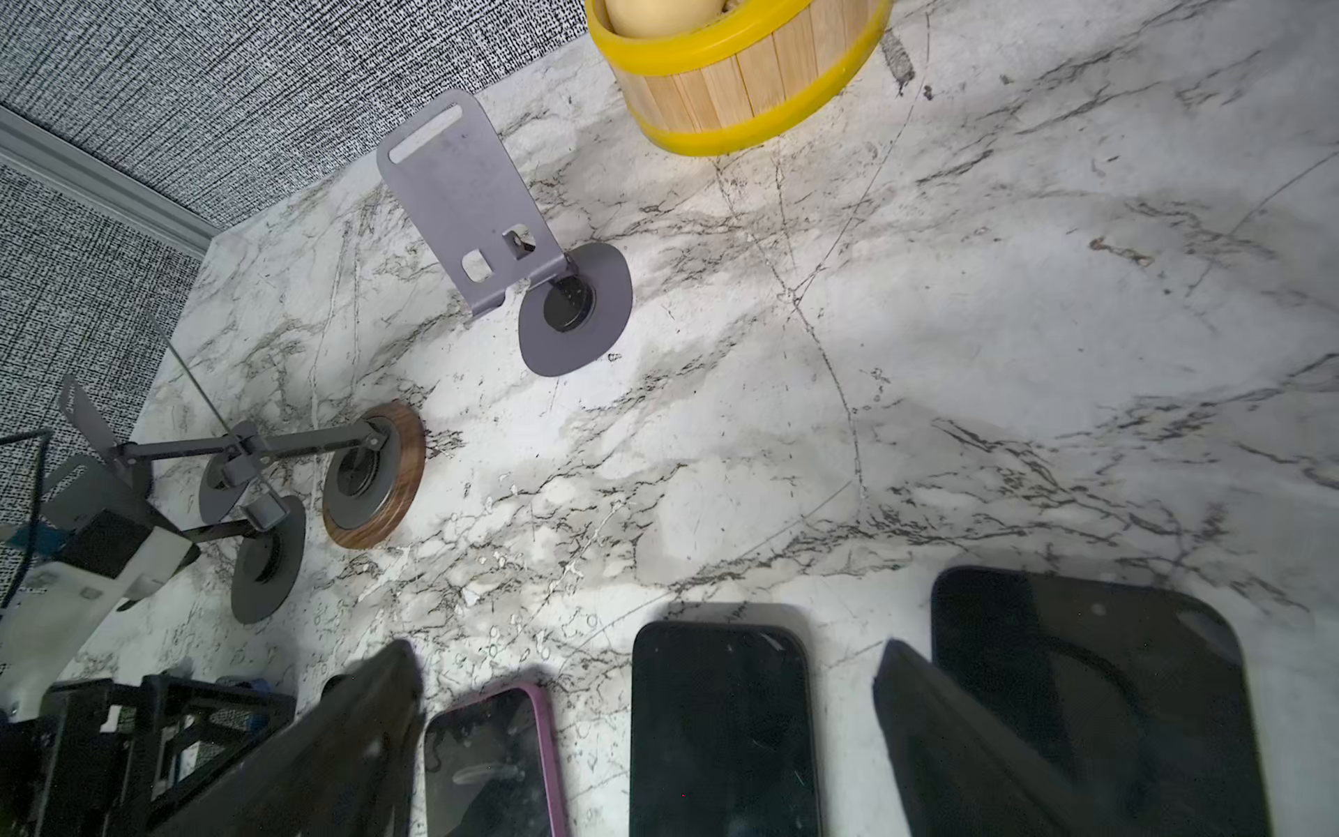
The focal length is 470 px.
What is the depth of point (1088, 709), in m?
0.136
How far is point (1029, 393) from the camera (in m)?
0.173
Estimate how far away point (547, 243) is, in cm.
23.1
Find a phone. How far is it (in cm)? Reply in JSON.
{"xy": [722, 774], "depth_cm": 17.3}
